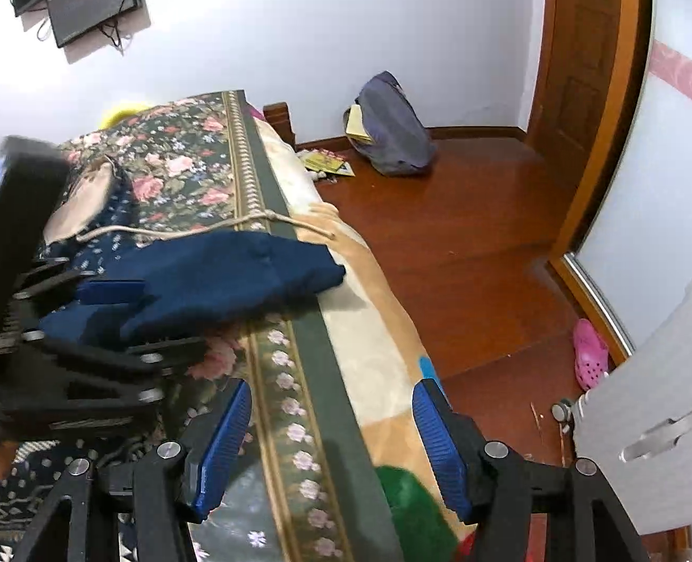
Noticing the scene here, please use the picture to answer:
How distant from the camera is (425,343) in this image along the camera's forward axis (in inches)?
32.72

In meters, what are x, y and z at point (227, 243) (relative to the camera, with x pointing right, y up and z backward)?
(-0.100, 0.033, -0.262)

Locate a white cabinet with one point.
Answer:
[681, 404]

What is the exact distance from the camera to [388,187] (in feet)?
4.31

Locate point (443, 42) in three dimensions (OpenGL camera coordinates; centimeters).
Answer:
(49.2, 117.6, -122.9)

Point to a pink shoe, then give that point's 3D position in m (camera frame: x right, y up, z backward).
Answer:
[588, 352], at (0.684, -0.182, -0.709)

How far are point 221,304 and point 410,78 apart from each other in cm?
158.4

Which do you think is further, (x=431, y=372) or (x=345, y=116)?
(x=345, y=116)

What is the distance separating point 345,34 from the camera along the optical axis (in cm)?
113.0

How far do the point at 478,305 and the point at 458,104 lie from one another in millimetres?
1225

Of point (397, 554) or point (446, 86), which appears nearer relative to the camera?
point (397, 554)

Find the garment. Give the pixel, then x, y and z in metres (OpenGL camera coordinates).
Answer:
(222, 274), at (-0.095, 0.006, -0.240)

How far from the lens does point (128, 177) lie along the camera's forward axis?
45.4cm

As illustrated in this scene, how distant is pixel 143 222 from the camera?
1.274 feet

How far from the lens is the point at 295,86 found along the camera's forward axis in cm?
126.9

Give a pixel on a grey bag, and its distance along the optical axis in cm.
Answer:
(392, 126), 126.5 cm

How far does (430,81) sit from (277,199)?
145.5cm

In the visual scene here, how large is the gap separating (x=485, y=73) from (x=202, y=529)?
1981mm

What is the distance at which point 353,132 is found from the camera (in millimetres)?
1290

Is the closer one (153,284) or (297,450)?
(297,450)

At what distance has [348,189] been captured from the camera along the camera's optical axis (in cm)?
131.6
